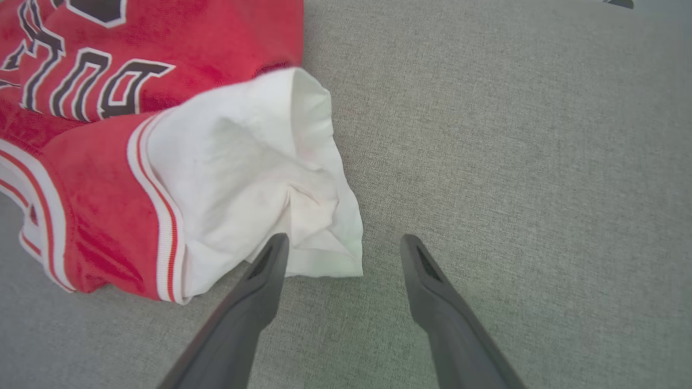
measured depth of point <336, 345>:
0.15m.
distance camera to point <102, 293>:
0.17m.
sensor-to-point <99, 326> distance:
0.16m.
farther from lens, point <209, 357> or point <408, 210>:
Point <408, 210>.
distance from camera to point <188, 316>:
0.16m.
